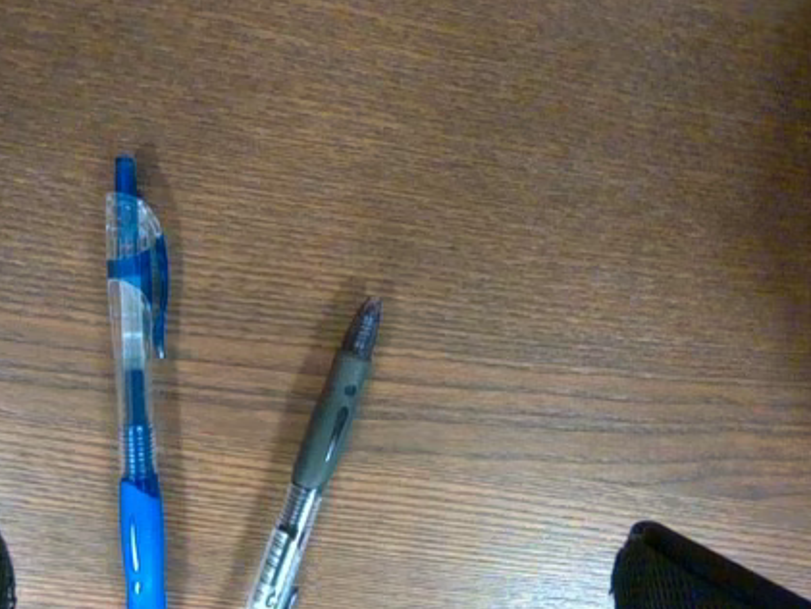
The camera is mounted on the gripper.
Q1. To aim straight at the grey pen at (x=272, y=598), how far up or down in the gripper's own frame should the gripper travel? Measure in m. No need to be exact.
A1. Down 0.07m.

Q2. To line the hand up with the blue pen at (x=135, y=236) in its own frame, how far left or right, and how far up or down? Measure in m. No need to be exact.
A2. Left 0.05m, then up 0.02m.

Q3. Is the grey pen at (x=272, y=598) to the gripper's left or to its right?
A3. Left.

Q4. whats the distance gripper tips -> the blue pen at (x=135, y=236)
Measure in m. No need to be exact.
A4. 0.11m.

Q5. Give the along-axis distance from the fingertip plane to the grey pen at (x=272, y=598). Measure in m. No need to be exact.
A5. 0.06m.

